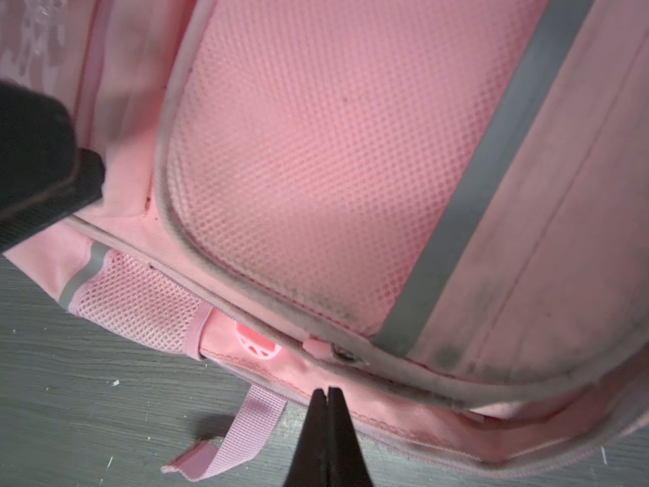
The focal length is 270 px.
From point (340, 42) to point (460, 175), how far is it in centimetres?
4.8

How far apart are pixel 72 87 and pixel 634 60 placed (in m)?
0.165

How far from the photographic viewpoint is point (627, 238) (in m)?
0.066

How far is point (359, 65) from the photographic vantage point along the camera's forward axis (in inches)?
3.01

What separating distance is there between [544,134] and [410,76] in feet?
0.120

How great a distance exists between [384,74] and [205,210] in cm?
6.5

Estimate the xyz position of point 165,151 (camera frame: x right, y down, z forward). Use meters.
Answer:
(-0.052, -0.028, 0.092)

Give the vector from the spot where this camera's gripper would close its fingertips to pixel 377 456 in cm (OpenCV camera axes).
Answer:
(3.1, 7.0, 7.0)

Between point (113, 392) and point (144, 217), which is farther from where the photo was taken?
point (113, 392)

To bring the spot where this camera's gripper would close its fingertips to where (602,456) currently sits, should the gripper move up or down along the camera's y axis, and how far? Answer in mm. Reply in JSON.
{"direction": "down", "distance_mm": 50}

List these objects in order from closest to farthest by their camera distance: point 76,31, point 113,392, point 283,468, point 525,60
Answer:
point 525,60, point 76,31, point 283,468, point 113,392

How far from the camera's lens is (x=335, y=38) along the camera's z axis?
77mm

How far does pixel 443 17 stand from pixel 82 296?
0.167 m

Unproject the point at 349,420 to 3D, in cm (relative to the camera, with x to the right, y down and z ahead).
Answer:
(0.7, 4.6, 7.6)

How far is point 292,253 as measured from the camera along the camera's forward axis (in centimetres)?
8.4

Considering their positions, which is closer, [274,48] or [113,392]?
[274,48]

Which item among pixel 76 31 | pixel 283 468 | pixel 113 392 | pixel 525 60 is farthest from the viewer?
pixel 113 392

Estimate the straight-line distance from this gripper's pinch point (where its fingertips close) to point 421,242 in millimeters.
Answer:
60

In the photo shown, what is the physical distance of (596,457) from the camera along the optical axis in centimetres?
13.5

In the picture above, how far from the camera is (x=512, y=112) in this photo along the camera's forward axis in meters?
0.069

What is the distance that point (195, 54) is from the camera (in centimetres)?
9.3

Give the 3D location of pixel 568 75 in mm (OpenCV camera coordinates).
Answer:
(60, -39, 66)

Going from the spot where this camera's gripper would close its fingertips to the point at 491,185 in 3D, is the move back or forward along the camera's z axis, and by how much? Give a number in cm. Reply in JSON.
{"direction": "back", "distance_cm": 2.4}

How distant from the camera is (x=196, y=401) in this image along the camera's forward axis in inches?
7.81

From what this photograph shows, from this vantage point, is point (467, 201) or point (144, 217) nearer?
point (467, 201)

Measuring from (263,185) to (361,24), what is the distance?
51mm

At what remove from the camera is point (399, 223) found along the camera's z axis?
0.250 ft
